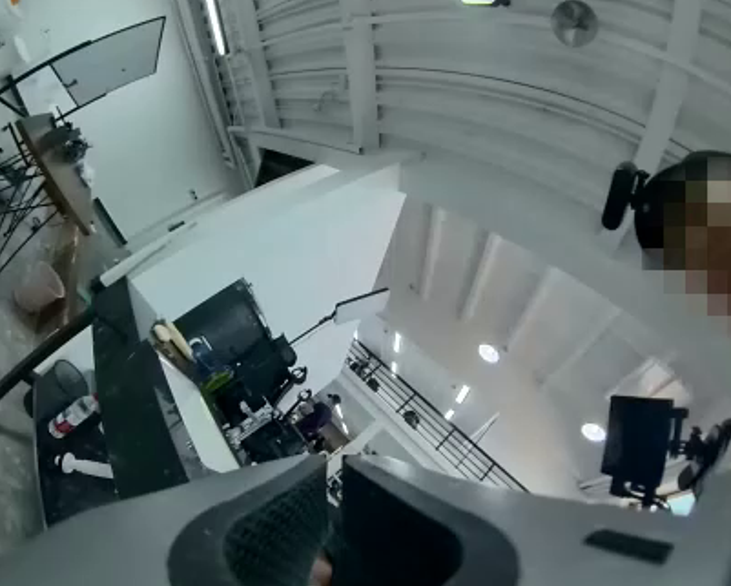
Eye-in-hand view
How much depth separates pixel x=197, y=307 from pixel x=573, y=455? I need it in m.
Around 3.28 m, I think.

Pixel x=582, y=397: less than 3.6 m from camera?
no

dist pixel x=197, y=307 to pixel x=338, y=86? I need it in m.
Estimated: 2.20 m.

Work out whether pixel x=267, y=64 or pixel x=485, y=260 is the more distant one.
Pixel x=485, y=260 lies farther out.

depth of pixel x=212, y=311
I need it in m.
Close to 1.65 m.

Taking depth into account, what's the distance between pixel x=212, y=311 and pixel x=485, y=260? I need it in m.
About 5.19 m.

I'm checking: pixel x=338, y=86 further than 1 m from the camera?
yes

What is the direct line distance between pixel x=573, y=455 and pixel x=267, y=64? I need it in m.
Roughly 8.70 m in a straight line.

